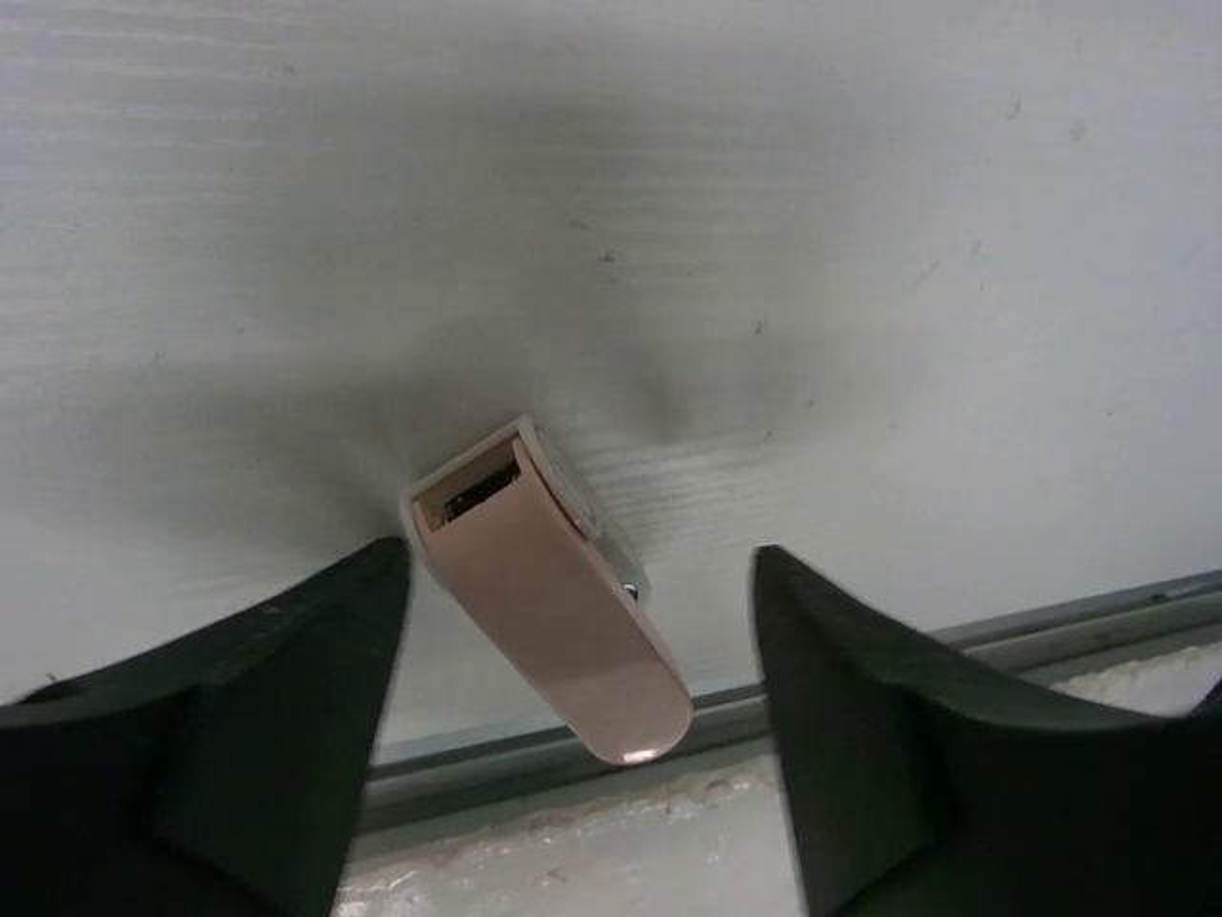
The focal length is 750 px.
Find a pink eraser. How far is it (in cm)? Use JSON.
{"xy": [554, 602], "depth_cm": 12.4}
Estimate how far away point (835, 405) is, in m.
0.161
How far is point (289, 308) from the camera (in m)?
0.114
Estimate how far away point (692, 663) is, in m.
0.200
